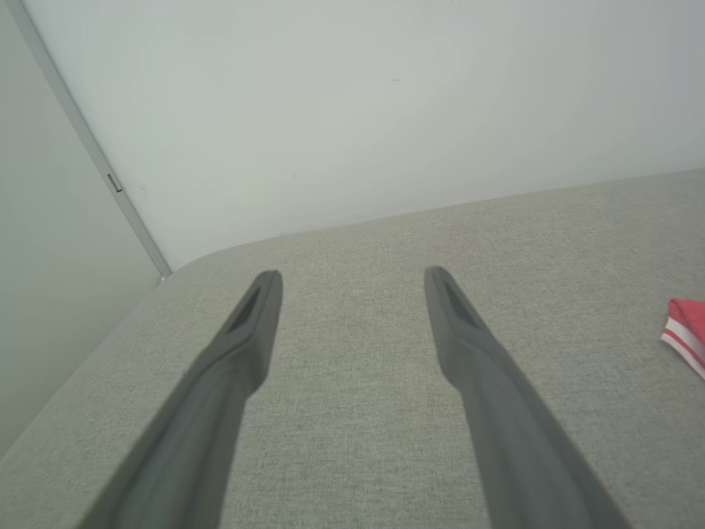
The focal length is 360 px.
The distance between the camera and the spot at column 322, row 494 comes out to eight inches.
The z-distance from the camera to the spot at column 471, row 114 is twenty-three inches.
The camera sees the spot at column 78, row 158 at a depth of twenty-five inches.
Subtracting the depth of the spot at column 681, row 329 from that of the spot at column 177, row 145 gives eighteen inches.
